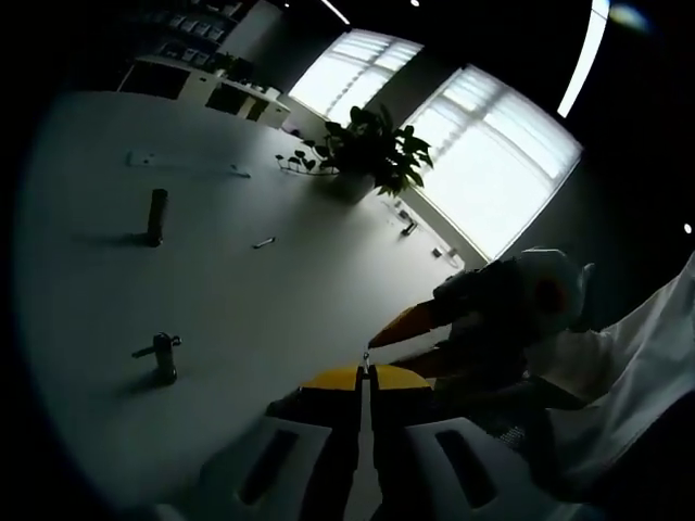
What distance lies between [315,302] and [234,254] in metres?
0.134

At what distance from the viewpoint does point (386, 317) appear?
41.6cm

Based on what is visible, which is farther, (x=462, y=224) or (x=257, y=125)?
(x=462, y=224)

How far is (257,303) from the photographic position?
252 mm

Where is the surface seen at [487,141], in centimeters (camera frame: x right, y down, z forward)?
(130.5, -129.1, 189.3)

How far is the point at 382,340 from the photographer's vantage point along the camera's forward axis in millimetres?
153

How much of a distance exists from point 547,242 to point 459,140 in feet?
4.562

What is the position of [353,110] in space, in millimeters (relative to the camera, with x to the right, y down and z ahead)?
(-31, -561, 696)

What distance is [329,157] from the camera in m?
0.683

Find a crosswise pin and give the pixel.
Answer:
(143, 351)

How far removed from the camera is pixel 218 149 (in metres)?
0.448

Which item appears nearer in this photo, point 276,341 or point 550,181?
point 276,341

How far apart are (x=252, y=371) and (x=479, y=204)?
2.365 m

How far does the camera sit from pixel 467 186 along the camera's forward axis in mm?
2074

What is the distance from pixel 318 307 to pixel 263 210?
0.733 ft

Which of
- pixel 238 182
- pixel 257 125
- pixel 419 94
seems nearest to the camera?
pixel 238 182

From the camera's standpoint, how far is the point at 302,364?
0.763 ft

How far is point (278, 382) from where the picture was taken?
0.646 ft
